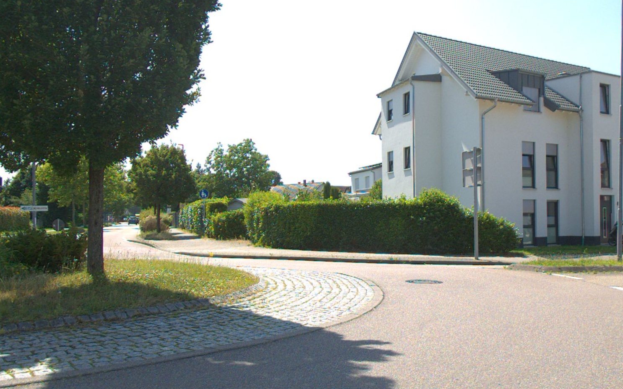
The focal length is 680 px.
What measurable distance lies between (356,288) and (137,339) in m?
5.79

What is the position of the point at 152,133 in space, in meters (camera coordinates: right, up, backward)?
(-2.50, 0.92, -10.87)

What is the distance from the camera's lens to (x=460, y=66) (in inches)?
1328

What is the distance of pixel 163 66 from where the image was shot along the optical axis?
1079 cm

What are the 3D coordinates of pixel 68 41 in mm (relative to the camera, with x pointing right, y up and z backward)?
(-3436, 2064, -9832)

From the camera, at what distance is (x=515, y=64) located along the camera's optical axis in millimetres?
39001

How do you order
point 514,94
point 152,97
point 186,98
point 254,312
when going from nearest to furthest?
point 254,312 < point 152,97 < point 186,98 < point 514,94

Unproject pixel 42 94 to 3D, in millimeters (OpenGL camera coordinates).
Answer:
(-4446, 1585, -11528)

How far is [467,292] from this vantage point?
12.4 meters

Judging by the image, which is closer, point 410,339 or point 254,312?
point 410,339

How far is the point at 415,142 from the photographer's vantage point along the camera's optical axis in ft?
115

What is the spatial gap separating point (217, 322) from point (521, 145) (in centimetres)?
2761

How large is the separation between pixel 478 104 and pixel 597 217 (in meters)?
8.82

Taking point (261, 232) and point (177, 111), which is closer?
point (177, 111)

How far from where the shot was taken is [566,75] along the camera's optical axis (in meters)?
39.1

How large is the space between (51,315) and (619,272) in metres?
15.1

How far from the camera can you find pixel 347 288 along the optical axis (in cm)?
1279

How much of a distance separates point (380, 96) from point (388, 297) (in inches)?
1166

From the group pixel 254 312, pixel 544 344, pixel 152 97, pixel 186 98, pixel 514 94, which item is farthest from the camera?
pixel 514 94

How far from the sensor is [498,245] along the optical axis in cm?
2733

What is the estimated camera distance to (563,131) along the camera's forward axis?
35.2 metres

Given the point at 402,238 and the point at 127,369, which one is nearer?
the point at 127,369

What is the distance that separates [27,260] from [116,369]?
718 centimetres
